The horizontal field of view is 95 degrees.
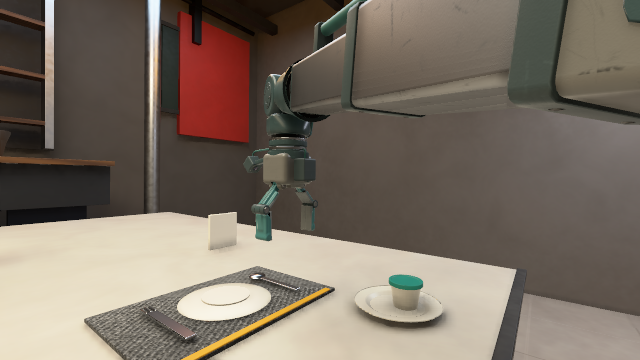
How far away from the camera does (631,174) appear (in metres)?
2.284

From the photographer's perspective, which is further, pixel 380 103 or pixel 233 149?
pixel 233 149

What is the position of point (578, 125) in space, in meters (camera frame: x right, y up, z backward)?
(2.153, 0.454, -2.468)

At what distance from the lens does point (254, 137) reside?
482.3cm

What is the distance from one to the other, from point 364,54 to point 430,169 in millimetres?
3195

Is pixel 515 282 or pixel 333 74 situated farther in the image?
pixel 515 282

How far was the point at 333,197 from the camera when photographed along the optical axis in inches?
155.43

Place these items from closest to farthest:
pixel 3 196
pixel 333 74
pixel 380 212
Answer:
pixel 333 74 → pixel 3 196 → pixel 380 212

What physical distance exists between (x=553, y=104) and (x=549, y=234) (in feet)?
10.429

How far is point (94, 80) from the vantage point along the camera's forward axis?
3093mm

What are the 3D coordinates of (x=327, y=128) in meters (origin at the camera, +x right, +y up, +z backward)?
(0.101, 0.696, -4.004)

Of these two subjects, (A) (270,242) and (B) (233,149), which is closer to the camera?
(A) (270,242)

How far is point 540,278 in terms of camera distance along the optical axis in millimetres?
2622

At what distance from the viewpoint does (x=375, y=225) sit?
358.1cm

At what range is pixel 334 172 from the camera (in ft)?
12.918

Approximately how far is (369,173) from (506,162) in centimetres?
142.7

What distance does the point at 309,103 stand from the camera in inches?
12.98

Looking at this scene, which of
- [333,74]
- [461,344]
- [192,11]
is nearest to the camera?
[333,74]

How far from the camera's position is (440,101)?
0.176m

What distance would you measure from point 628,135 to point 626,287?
1.179 m

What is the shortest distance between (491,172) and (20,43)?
14.587 feet

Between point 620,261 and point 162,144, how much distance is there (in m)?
4.628

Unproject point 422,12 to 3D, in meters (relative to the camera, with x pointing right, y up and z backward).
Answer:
(0.056, 0.091, -0.161)
